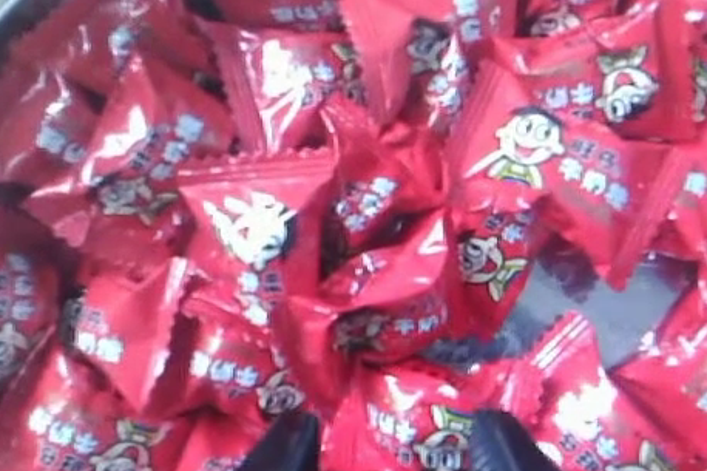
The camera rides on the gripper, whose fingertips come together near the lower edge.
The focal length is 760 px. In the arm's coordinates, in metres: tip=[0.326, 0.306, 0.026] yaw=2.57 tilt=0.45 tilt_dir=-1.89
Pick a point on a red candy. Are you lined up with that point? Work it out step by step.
Red candy: at (2, 278)
Spot straight below the gripper: (407, 440)
Error right in the image ≈ -0.078 m
Error up in the image ≈ 0.028 m
Image right, in the arm's axes = (cos(yaw), sin(yaw)) = (cos(2.57), sin(2.57)) = (-0.841, 0.541)
Image up, in the arm's axes = (-sin(yaw), cos(yaw)) = (-0.541, -0.841)
Move = error right · image right + error up · image up = -0.078 · (-0.841, 0.541) + 0.028 · (-0.541, -0.841) = (0.050, -0.066) m
Goal = tip + move = (0.326, 0.306) + (0.050, -0.066) = (0.376, 0.240) m
Distance to move = √(0.050² + (-0.066)²) = 0.083 m
Lined up (within 0.02 m)? 0.083 ≥ 0.02, so no
